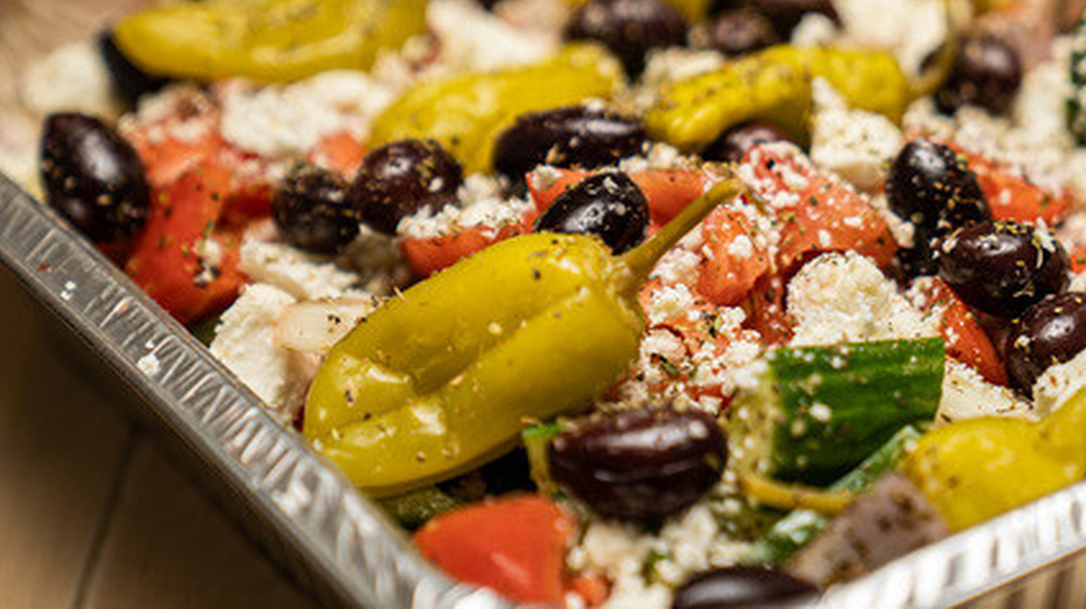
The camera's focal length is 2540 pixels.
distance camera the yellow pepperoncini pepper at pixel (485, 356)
36.2 cm

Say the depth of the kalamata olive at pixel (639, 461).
34.0 cm

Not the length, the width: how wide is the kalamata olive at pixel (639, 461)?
1.5 cm

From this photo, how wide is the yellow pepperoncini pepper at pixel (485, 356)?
2.5 cm

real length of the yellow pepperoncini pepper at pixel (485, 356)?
7.0 cm

